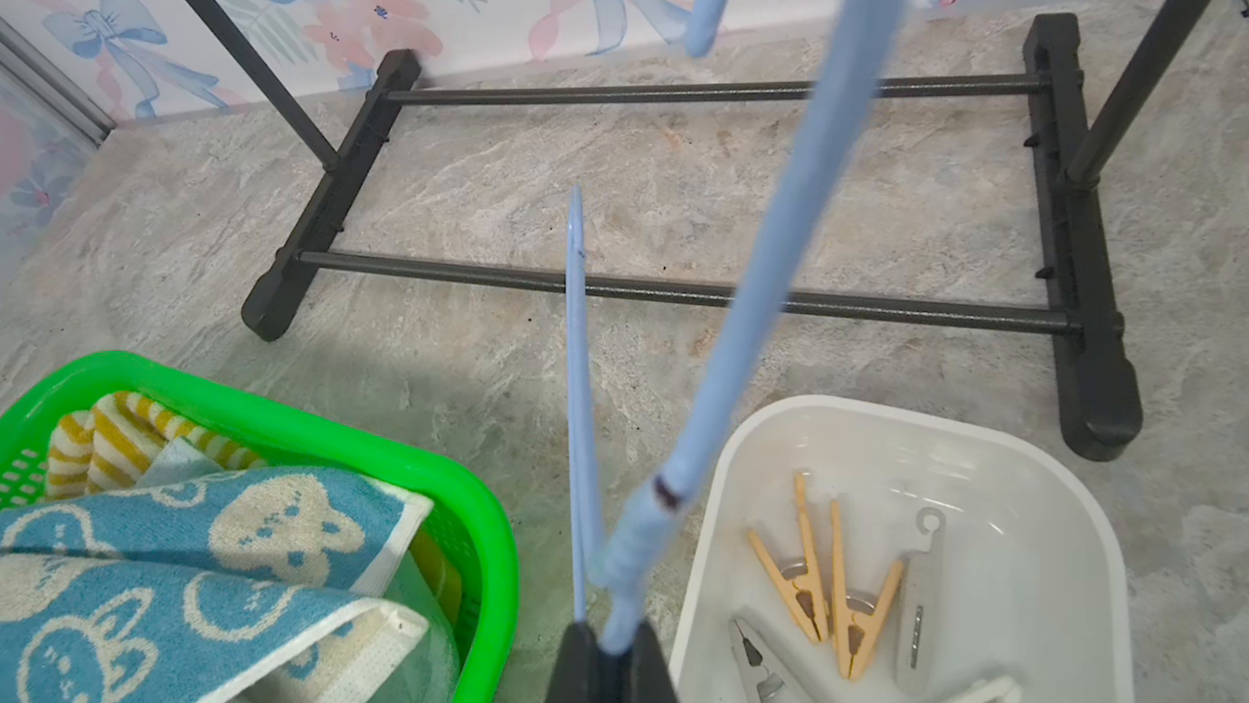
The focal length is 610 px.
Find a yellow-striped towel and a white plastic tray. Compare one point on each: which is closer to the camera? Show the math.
Yellow-striped towel: pixel (106, 441), depth ~ 36.8 cm
White plastic tray: pixel (1035, 588), depth ~ 27.4 cm
Depths: 27.4 < 36.8
Closer: white plastic tray
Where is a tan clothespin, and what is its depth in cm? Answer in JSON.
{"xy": [799, 588], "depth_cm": 30.9}
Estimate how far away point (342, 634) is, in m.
0.244
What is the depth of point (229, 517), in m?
0.291
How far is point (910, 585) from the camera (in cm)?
29.1
